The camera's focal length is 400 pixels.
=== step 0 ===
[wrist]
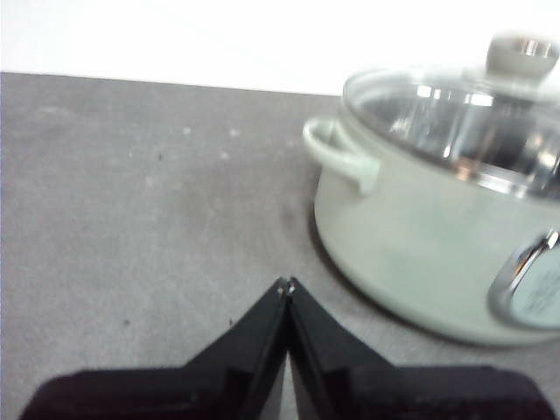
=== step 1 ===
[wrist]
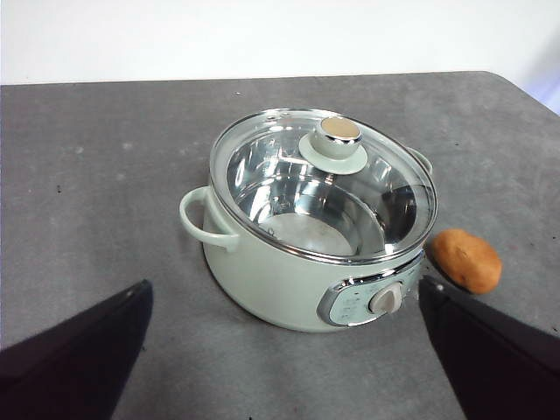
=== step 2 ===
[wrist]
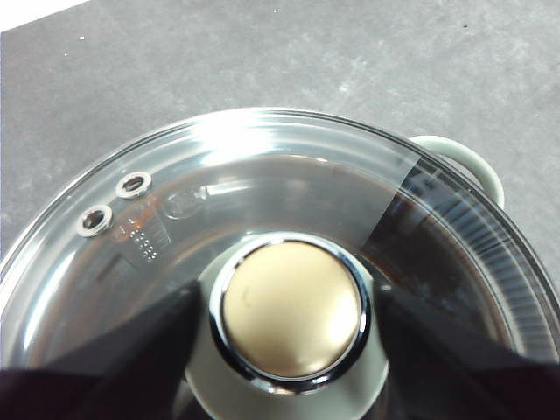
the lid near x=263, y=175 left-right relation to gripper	Left
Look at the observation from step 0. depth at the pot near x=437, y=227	24.2 cm
